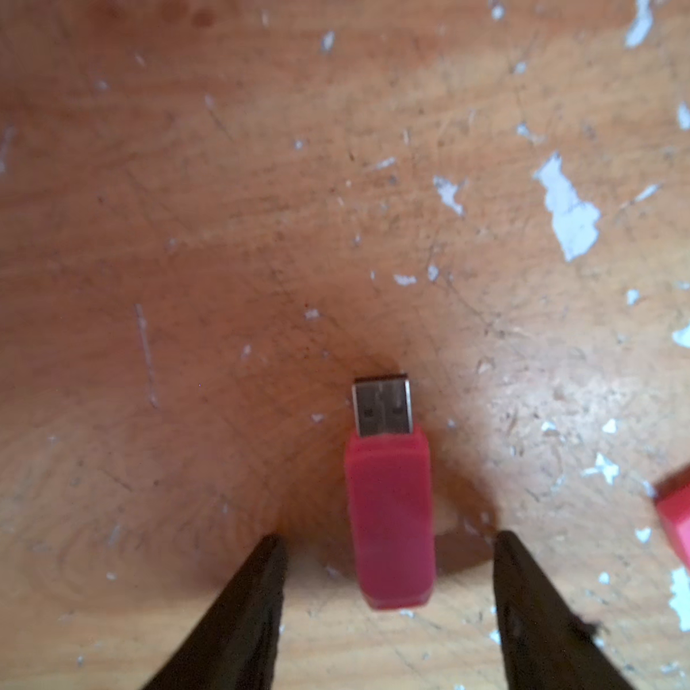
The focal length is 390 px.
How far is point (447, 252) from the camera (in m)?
0.08
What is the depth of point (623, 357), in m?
0.09
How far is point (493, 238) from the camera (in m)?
0.08
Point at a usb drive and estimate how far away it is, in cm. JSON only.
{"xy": [388, 475], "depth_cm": 8.0}
